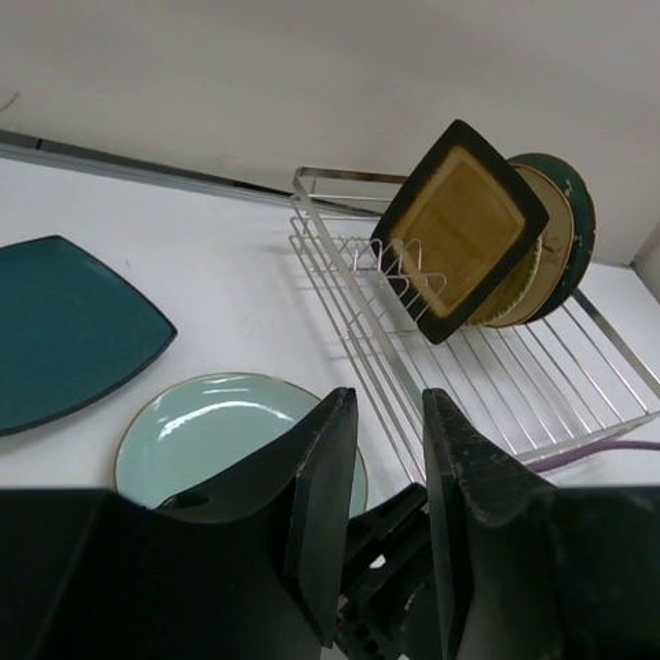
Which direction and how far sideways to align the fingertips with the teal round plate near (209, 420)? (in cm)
I'd say 16.7 cm left.

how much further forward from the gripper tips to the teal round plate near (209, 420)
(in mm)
159 mm in the pointing direction.

